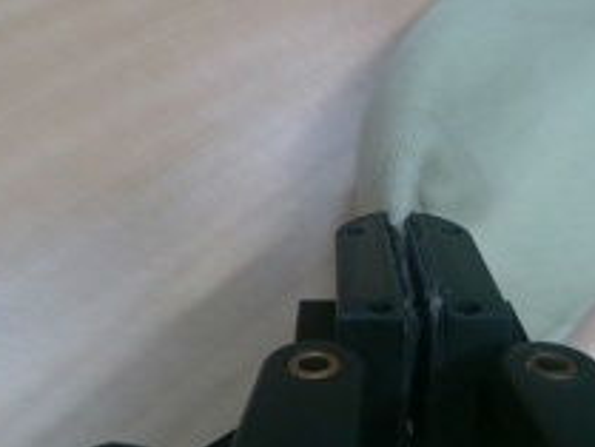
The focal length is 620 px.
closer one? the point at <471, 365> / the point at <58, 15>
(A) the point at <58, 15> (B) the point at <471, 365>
B

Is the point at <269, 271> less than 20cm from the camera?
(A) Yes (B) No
A

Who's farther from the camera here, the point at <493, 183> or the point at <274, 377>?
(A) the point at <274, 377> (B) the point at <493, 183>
B

